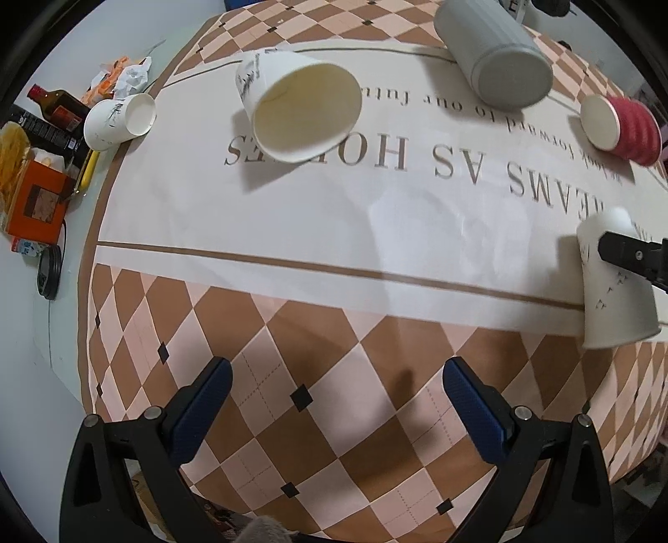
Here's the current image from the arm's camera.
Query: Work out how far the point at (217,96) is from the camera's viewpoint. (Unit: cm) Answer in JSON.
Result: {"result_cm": 19.5}
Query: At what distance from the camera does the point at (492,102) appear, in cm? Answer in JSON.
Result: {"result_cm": 14.8}
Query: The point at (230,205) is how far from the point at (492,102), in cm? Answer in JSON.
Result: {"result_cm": 23.7}
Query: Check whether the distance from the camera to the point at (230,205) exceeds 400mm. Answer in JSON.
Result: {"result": false}
